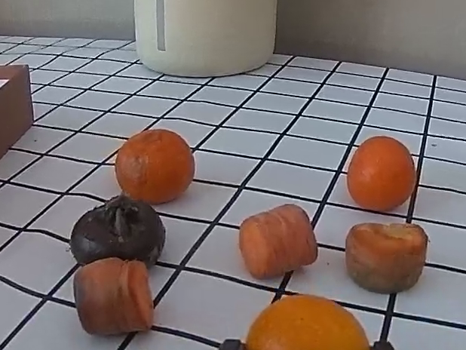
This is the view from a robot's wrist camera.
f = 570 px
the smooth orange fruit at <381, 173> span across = 0.036 metres
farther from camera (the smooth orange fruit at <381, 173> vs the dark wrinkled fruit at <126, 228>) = The smooth orange fruit
